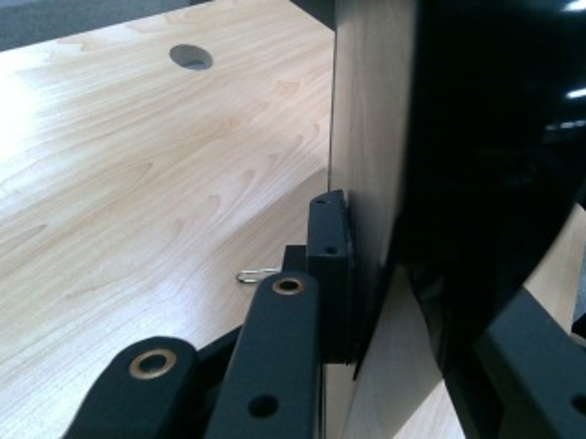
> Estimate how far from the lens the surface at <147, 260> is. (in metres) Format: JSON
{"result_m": 0.308}
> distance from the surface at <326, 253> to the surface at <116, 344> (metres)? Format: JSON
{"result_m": 0.235}
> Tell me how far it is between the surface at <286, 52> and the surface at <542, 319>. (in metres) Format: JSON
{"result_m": 0.535}
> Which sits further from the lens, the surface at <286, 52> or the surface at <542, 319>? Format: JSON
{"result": "surface at <286, 52>"}
